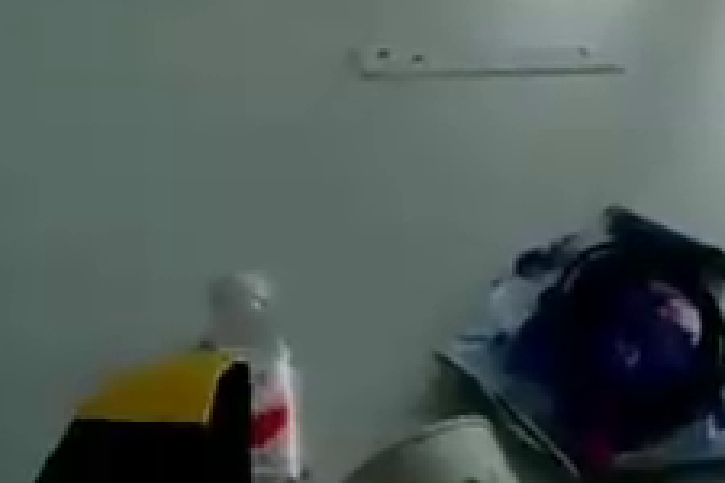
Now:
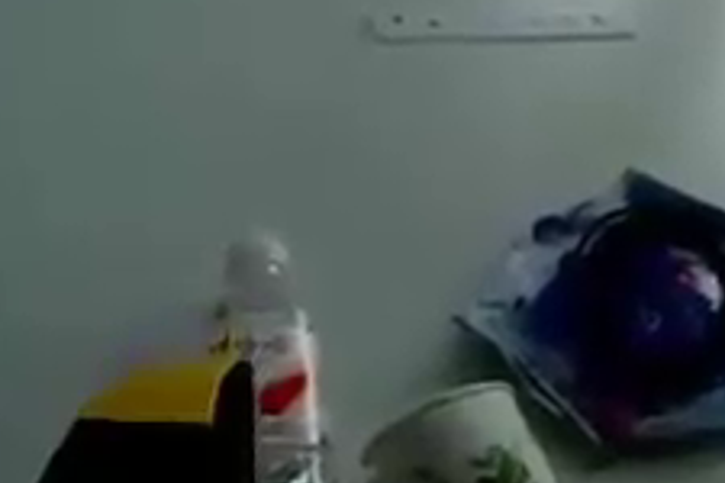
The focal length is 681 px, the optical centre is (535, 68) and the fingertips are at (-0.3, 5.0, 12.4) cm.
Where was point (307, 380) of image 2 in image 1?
[289, 413]
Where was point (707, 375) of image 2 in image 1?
[686, 409]
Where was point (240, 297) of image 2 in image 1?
[223, 332]
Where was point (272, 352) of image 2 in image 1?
[256, 385]
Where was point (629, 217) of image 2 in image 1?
[612, 252]
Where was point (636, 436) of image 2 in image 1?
[614, 469]
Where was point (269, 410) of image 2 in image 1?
[250, 443]
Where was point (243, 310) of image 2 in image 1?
[226, 344]
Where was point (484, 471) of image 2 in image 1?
out of view
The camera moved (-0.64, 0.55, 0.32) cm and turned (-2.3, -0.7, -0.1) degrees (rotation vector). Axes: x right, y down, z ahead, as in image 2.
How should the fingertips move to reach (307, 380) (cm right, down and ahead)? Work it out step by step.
Match in image 1: (289, 413)
Lens distortion: too large to triangulate
Depth ≈ 23.5 cm
Right of the camera ≈ -8.9 cm
Down from the camera ≈ 12.1 cm
From the fingertips = (right, down, depth) - fingertips = (-8.9, 12.1, 23.5) - (-0.3, 5.0, 12.4) = (-8.6, 7.1, 11.1) cm
Between the fingers? no
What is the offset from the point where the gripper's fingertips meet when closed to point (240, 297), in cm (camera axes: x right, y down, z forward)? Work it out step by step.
Match in image 1: (223, 332)
Lens distortion: too large to triangulate
Depth ≈ 26.3 cm
Right of the camera ≈ -12.8 cm
Down from the camera ≈ 9.9 cm
From the fingertips = (right, down, depth) - fingertips = (-12.8, 9.9, 26.3) - (-0.3, 5.0, 12.4) = (-12.5, 4.9, 13.9) cm
Between the fingers? no
